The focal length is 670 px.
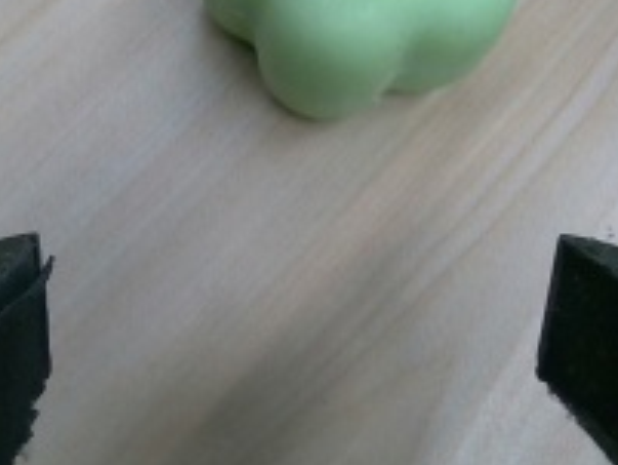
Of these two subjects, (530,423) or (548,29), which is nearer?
(530,423)

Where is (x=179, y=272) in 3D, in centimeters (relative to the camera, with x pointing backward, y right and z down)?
(-14.4, -2.8, 0.9)

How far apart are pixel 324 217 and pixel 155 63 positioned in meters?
0.053

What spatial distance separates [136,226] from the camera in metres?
0.144

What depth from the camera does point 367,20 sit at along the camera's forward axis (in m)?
0.123

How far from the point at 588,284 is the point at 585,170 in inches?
3.05

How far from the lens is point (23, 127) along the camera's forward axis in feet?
0.479

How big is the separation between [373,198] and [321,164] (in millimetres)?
14

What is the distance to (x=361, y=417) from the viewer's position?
14.2 cm

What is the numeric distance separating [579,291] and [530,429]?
0.064 m

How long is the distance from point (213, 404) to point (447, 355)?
5.1 cm

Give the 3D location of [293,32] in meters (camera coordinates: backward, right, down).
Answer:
(-0.123, -0.003, -0.037)

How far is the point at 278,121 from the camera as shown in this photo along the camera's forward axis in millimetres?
154

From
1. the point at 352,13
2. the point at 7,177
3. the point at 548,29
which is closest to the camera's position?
the point at 352,13

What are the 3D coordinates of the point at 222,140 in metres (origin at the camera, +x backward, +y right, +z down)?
(-0.151, -0.020, -0.021)

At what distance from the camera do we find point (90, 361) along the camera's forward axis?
137 mm

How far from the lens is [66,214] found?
14.3 centimetres

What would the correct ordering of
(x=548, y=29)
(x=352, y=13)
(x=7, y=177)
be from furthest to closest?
(x=548, y=29) → (x=7, y=177) → (x=352, y=13)

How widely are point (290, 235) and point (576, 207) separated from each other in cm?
6.6

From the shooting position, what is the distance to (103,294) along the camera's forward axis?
14.0cm

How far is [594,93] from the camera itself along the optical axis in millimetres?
166
